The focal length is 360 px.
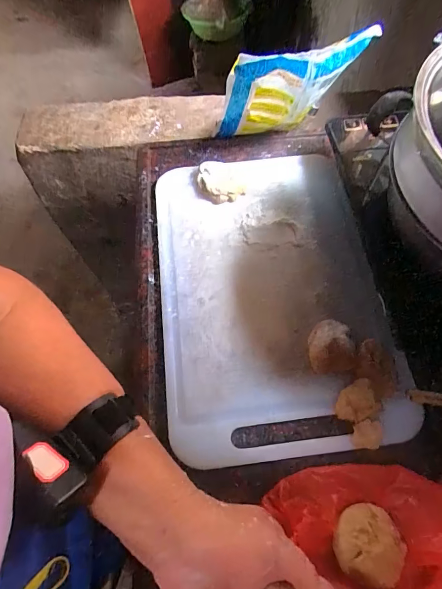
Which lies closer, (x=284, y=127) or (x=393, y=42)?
(x=284, y=127)

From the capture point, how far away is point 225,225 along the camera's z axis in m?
0.513

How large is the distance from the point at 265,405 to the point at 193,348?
0.354ft

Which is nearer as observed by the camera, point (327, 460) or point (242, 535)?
point (242, 535)

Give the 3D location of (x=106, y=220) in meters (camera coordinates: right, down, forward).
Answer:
(-0.268, -0.173, 0.849)

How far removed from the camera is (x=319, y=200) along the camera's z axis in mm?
538

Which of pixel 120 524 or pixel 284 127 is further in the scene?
pixel 284 127

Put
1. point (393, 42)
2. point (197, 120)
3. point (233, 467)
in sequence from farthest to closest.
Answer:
point (393, 42) → point (197, 120) → point (233, 467)

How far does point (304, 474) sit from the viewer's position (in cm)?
37.6

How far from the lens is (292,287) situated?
1.555 ft

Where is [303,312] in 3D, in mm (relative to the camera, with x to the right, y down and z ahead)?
(103, 23, 454)

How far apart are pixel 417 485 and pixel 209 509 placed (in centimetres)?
23.2

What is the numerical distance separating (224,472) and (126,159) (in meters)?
0.589

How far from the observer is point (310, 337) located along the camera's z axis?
1.433ft

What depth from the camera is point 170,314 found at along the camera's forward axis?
45.4cm

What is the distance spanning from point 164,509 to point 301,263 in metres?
0.340

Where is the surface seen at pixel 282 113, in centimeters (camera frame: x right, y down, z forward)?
(9.5, -28.1, 56.4)

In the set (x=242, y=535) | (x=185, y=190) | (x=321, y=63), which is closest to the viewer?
(x=242, y=535)

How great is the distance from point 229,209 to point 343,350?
25.3cm

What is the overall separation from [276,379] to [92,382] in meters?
0.219

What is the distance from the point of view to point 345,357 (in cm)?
41.7

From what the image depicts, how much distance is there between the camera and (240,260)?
496mm

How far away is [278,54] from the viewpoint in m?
0.456
